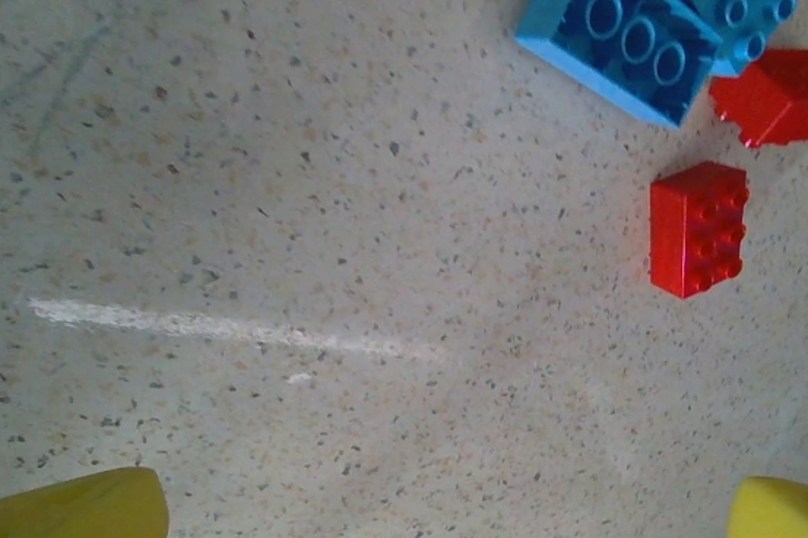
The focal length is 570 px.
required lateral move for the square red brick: Right
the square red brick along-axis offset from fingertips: 14.5 cm
